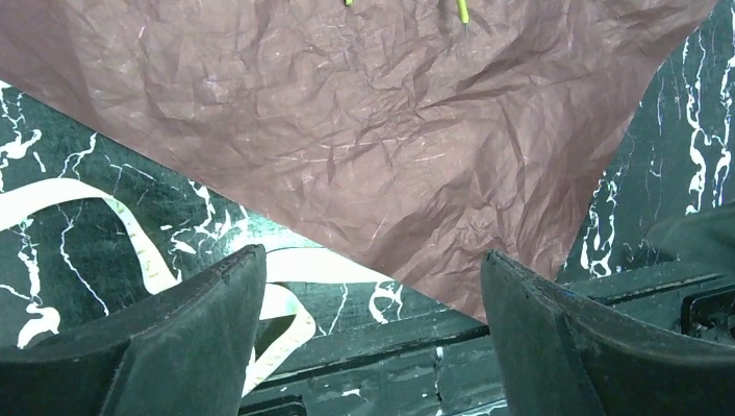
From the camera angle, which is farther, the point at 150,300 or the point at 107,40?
the point at 107,40

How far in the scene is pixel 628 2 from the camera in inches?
14.84

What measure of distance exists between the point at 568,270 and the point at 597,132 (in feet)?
0.408

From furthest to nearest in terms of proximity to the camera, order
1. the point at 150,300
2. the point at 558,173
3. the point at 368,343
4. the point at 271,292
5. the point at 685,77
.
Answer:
the point at 685,77 > the point at 558,173 > the point at 368,343 > the point at 271,292 > the point at 150,300

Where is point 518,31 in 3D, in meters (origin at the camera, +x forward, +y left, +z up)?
(0.343, -0.118, 0.136)

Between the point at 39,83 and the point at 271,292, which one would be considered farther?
the point at 271,292

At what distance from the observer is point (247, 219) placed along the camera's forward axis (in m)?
0.293

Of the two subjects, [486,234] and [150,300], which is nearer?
[150,300]

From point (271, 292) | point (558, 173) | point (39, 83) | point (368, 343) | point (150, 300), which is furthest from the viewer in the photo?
point (558, 173)

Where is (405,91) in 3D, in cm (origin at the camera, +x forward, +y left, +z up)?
(31.8, -2.7, 8.3)

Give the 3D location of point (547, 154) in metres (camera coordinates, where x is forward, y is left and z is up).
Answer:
(0.372, -0.150, 0.045)

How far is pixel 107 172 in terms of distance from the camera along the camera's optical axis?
26.1 centimetres

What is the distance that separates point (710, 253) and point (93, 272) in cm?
38.7

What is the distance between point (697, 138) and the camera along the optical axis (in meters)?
0.437

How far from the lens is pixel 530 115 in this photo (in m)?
0.360

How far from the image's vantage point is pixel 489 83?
1.121 feet

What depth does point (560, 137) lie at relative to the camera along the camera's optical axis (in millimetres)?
374

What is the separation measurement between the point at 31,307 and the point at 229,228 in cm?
11.6

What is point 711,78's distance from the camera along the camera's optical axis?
0.433 m

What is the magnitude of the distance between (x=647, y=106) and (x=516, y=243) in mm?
188

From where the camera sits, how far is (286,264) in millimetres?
304

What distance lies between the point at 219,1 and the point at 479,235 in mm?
246

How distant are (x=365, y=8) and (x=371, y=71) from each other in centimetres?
4.1
